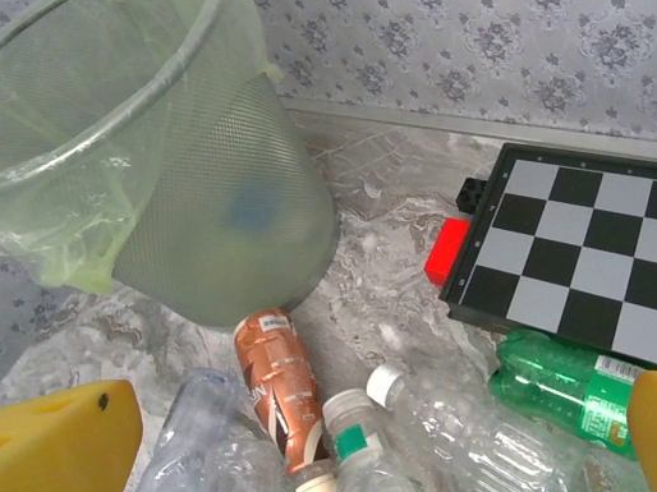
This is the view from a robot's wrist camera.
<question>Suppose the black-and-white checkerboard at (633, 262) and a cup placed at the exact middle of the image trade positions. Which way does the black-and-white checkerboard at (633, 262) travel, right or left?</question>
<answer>left</answer>
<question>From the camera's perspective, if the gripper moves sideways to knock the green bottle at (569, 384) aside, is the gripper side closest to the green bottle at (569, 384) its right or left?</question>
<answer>right</answer>
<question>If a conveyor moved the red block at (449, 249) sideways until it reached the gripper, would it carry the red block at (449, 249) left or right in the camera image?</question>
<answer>left</answer>
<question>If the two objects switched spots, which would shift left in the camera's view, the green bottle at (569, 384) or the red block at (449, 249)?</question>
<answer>the green bottle</answer>
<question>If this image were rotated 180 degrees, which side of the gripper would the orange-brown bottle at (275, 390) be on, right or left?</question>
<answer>right</answer>
